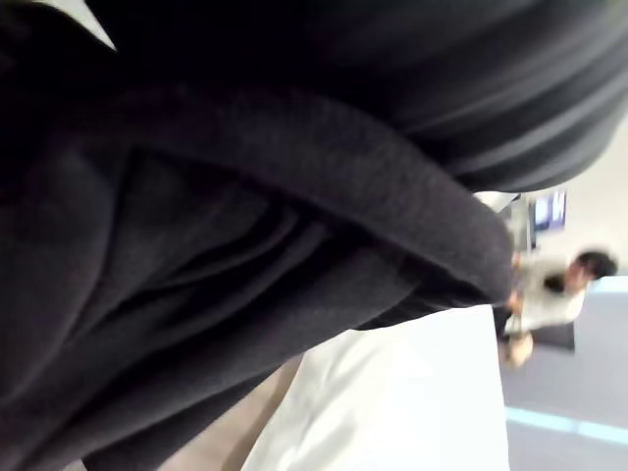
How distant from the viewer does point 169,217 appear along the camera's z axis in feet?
0.204

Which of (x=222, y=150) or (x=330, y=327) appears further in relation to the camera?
(x=330, y=327)

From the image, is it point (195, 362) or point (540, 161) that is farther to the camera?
point (540, 161)

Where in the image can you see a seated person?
(549,293)

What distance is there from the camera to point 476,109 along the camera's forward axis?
6.4 cm

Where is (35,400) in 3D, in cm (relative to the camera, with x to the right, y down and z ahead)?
(-6.7, 3.6, 6.8)

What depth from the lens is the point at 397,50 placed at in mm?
75

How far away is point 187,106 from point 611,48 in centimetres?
12.1

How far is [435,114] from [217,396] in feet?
0.316

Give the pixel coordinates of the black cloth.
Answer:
(217, 246)

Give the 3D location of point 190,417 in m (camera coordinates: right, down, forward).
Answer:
(-0.040, 0.053, 0.091)

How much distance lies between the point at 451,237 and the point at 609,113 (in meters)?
0.086

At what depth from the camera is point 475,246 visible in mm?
94

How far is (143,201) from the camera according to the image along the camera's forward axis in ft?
0.199

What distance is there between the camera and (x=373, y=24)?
7.2 centimetres

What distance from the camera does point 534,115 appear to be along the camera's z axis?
8.4 centimetres

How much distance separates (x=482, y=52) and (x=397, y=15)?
23mm

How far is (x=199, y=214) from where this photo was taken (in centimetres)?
6.3
